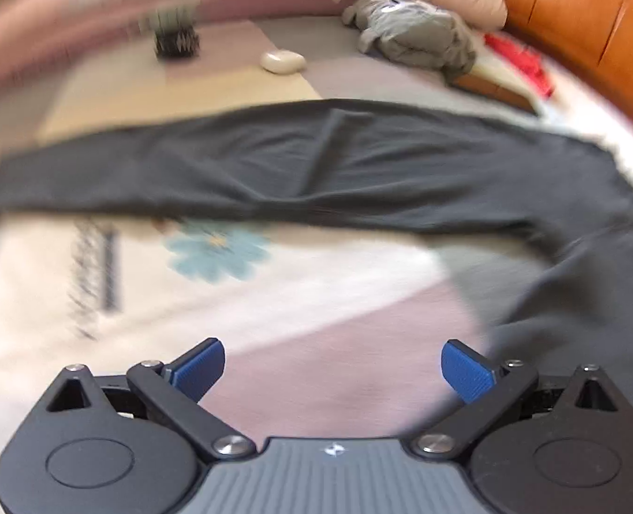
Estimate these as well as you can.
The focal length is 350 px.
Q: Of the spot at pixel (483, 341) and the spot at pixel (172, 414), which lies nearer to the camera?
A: the spot at pixel (172, 414)
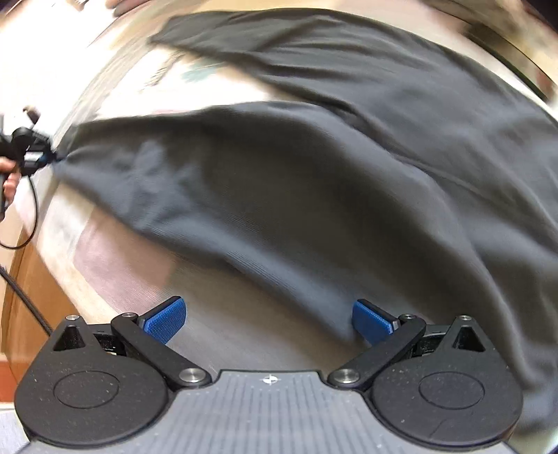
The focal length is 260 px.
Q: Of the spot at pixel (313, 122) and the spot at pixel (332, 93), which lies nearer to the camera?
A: the spot at pixel (313, 122)
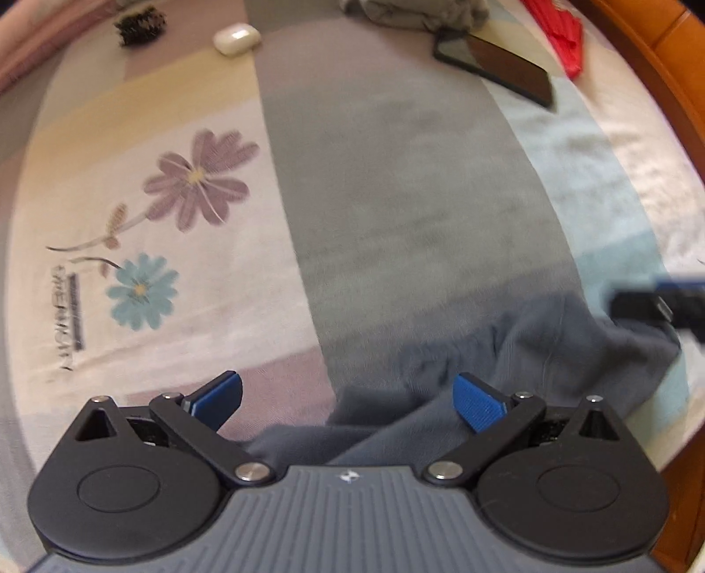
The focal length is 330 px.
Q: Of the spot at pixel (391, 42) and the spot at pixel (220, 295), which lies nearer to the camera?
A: the spot at pixel (220, 295)
